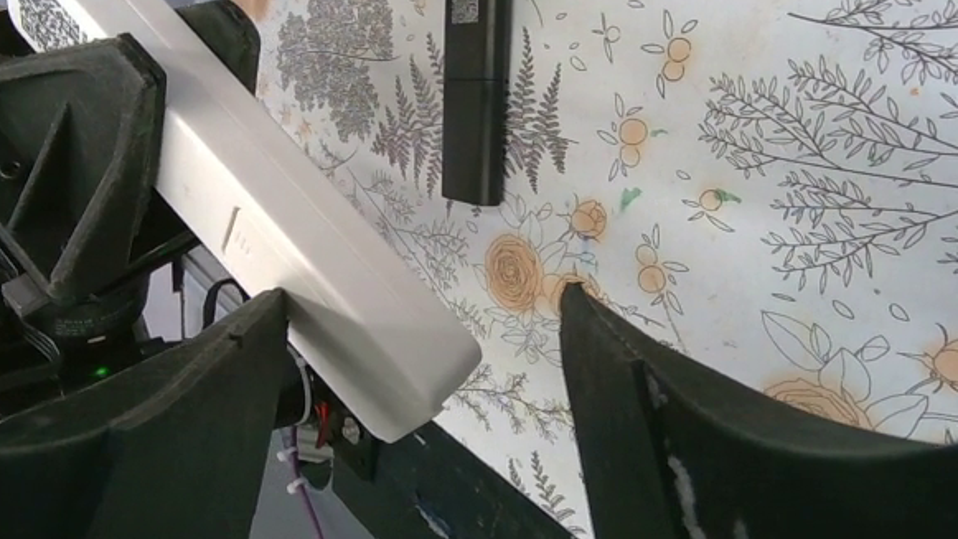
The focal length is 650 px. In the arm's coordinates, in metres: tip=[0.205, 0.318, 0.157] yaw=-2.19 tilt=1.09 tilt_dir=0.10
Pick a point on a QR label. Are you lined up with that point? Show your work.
QR label: pixel (46, 22)
Going straight down, the gripper lands at: (424, 306)
Gap right in the picture ≈ -0.068 m
Gap up in the picture ≈ 0.066 m
Picture right, in the arm's axes = (cos(yaw), sin(yaw)) = (cos(-2.19), sin(-2.19)) = (-0.580, -0.814)
Picture up, in the arm's axes = (-sin(yaw), cos(yaw)) = (0.814, -0.580)
Move = gap right × picture right + gap up × picture up = -0.068 × (-0.580, -0.814) + 0.066 × (0.814, -0.580) = (0.093, 0.017) m
New position = tip + move = (0.205, 0.318) + (0.093, 0.017) = (0.298, 0.335) m
Distance to move = √(0.093² + 0.017²) = 0.095 m
Lined up (within 0.02 m)? 0.095 ≥ 0.02, so no
